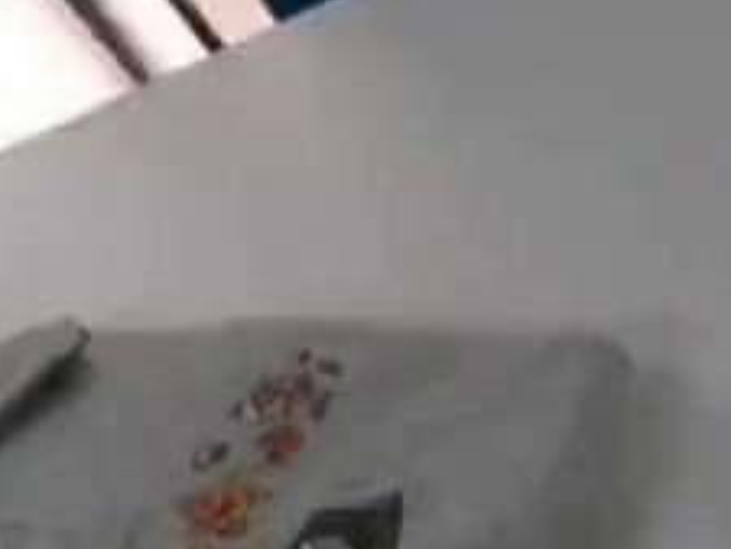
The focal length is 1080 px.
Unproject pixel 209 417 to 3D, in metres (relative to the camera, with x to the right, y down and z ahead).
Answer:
(-0.047, 0.045, 0.352)

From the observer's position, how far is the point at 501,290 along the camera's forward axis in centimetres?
35.0

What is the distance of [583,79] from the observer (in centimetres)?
41.0

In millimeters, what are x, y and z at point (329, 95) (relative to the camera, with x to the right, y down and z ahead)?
(-15, -84, 518)

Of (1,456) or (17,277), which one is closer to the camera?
(1,456)

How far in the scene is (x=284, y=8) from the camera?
1479 mm

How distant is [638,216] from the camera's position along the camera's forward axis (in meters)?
0.337

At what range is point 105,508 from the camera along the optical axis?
34.3cm

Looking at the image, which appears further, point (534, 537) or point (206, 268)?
point (206, 268)

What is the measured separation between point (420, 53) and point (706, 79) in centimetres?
16.4

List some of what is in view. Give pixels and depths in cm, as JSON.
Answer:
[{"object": "shirt", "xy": [219, 518], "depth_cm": 31.6}]

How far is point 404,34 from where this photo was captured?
52.4cm

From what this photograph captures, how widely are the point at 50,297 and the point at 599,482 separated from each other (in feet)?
1.086

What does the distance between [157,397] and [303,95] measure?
205mm

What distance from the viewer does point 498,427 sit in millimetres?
301

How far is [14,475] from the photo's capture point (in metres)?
0.388

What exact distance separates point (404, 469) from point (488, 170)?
14.3 centimetres

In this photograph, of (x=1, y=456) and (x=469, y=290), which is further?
(x=1, y=456)
